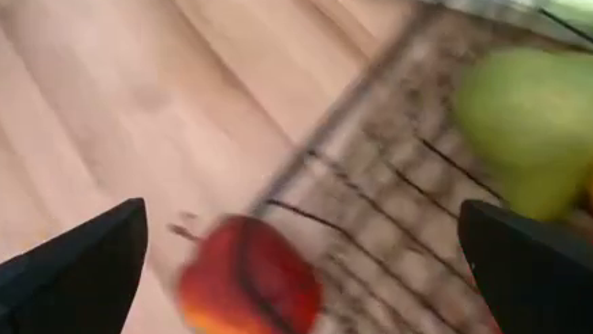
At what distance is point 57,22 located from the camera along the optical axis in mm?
363

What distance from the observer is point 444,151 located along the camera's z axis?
284 millimetres

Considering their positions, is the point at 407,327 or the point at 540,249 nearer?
the point at 540,249

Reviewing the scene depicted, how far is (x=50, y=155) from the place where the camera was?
1.139 ft

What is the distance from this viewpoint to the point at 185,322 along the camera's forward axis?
310 millimetres

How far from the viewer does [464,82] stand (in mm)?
243

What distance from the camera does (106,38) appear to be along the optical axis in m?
0.351

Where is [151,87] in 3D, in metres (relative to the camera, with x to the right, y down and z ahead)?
(-0.115, -0.063, 0.337)

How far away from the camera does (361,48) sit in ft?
1.014

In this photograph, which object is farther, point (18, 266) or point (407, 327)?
point (407, 327)

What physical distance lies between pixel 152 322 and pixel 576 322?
0.293 metres

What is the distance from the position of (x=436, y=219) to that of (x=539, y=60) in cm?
11.3

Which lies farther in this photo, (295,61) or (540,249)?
(295,61)

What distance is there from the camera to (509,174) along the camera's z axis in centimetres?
23.4

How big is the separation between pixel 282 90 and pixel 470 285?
17.5cm

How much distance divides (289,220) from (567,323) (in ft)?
0.754

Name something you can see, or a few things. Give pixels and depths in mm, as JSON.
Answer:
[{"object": "red-yellow fruit", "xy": [249, 287], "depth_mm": 236}]

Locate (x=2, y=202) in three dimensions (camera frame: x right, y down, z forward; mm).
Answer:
(-245, 30, 351)
